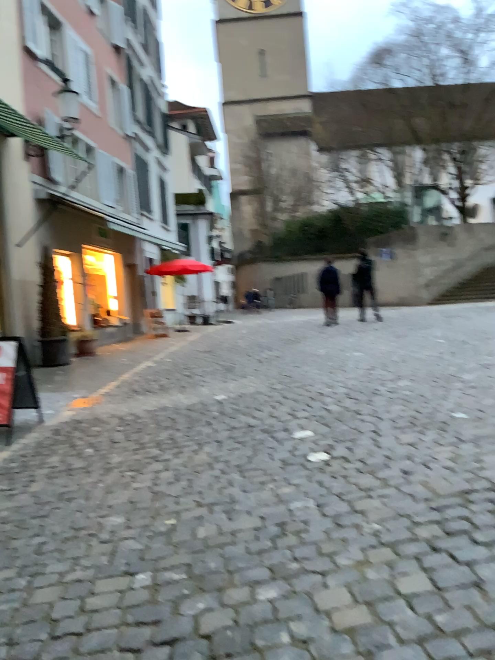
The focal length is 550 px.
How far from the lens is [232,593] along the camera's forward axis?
7.55 ft

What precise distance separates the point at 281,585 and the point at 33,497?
6.90ft

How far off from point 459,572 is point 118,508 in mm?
2000

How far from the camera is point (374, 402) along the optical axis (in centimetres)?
486

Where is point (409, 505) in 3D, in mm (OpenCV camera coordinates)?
(853, 952, 2848)

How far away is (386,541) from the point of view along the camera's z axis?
2525 mm

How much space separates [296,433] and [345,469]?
892mm

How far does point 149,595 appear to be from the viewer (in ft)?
7.79

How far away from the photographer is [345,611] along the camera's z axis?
81.4 inches

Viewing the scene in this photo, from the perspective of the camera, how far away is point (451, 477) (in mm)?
3113

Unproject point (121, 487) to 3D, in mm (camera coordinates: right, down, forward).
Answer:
(-845, 1110, 3682)

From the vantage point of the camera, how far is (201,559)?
2.61 m

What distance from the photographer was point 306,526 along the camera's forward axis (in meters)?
2.78

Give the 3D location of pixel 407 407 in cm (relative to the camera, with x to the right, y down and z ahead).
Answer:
(134, 71, 455)

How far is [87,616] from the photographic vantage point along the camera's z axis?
2.29 m
